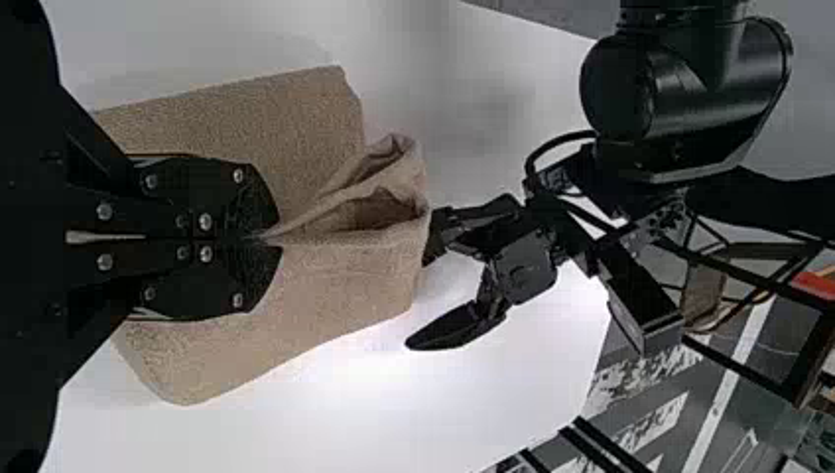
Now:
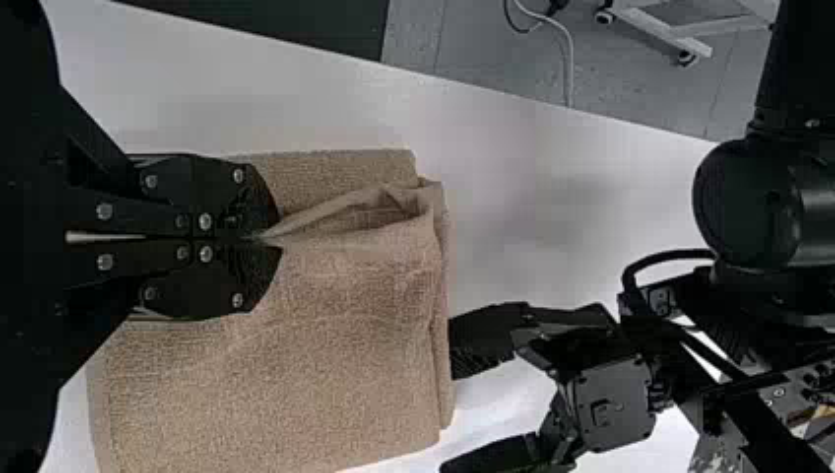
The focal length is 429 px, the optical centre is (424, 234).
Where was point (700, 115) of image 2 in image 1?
hidden
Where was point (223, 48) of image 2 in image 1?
out of view
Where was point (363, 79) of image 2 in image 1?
out of view
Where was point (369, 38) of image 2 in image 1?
out of view
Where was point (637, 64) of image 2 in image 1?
out of view
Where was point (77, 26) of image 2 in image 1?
out of view
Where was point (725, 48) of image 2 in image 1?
out of view
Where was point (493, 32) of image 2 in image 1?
out of view
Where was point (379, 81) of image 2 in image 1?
out of view
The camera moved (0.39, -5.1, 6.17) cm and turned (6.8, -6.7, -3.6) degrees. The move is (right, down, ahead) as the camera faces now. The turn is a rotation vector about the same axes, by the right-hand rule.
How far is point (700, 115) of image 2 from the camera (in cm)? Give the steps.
Match in image 1: hidden, so can't triangulate
Estimated depth ≈ 162.5 cm
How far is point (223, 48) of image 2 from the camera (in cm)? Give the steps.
Match in image 1: out of view, so can't triangulate
Estimated depth ≈ 21.7 cm
